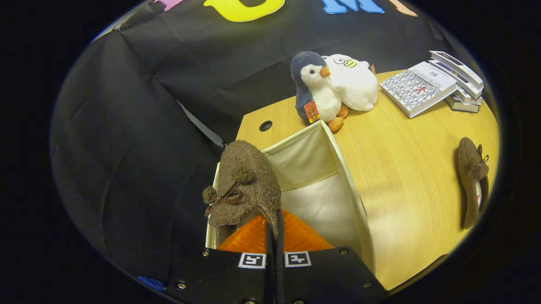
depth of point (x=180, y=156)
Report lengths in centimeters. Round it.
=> 71 cm
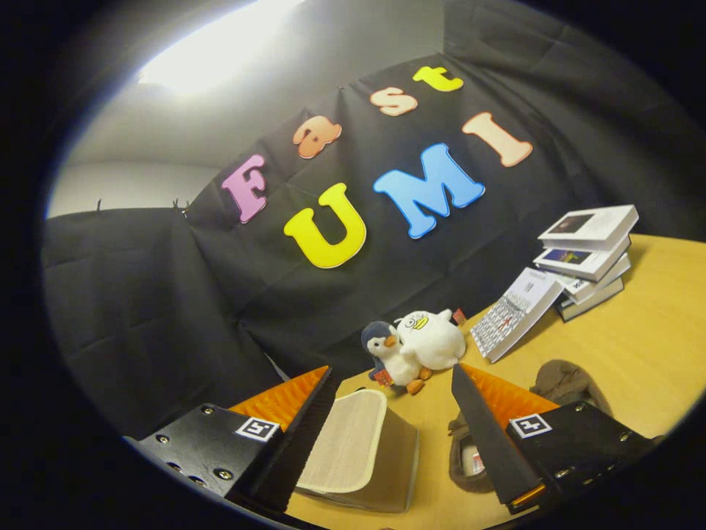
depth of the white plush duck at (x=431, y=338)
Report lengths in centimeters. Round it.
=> 54 cm
